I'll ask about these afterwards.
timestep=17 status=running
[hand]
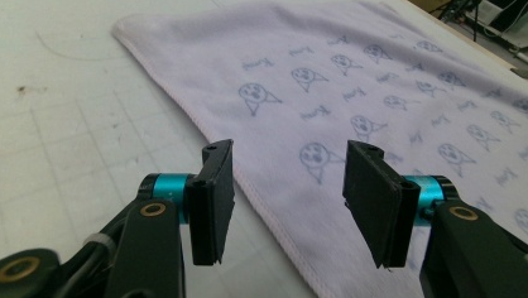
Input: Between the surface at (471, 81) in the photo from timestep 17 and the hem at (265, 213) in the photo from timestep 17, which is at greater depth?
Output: surface at (471, 81) in the photo from timestep 17
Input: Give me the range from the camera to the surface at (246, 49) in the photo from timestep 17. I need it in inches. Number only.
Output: 8.8
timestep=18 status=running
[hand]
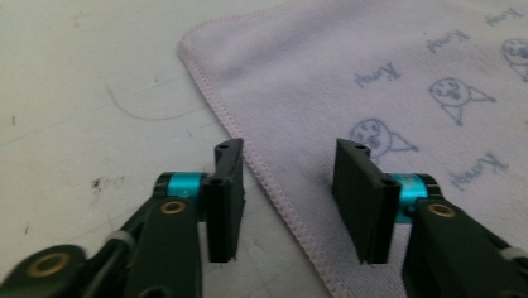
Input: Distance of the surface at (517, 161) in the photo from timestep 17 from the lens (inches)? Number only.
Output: 8.9
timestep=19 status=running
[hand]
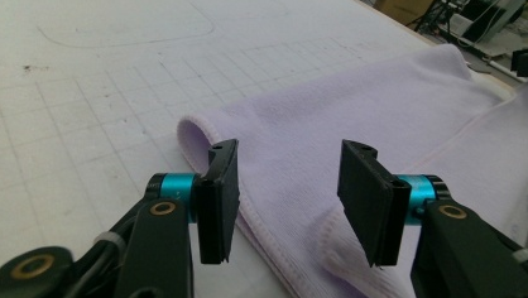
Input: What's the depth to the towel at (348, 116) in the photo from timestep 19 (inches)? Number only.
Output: 8.8
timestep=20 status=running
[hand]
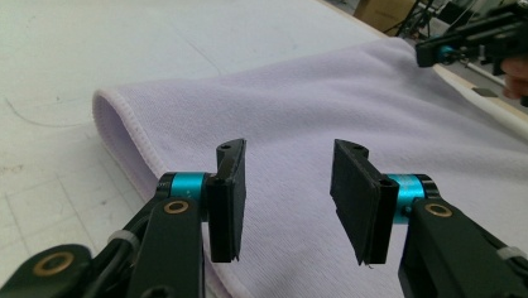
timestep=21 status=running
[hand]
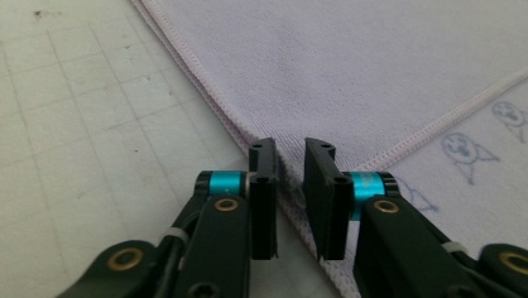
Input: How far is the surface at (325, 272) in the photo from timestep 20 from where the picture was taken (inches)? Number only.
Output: 5.4
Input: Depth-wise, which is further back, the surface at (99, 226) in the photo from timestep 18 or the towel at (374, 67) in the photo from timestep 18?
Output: towel at (374, 67) in the photo from timestep 18
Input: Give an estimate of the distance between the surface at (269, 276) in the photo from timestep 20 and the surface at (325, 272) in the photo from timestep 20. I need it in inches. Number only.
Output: 1.2
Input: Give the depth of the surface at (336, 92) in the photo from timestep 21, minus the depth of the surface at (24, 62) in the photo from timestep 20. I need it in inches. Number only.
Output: -1.6
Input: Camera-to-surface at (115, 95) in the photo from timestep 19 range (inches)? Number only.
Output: 6.9
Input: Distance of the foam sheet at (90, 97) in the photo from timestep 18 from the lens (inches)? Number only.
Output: 5.2
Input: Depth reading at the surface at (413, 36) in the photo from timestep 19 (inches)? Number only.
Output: 17.3
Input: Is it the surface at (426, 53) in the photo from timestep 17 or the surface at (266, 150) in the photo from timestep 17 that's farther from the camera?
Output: surface at (426, 53) in the photo from timestep 17
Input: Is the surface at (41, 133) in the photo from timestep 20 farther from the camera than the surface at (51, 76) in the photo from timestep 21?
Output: yes
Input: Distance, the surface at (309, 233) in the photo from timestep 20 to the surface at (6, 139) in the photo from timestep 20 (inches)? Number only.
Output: 6.5
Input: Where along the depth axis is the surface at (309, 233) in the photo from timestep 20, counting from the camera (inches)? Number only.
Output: 5.6
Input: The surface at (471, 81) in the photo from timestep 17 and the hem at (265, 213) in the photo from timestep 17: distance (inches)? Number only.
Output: 11.7
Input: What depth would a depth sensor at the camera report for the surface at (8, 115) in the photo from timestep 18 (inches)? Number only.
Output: 5.0
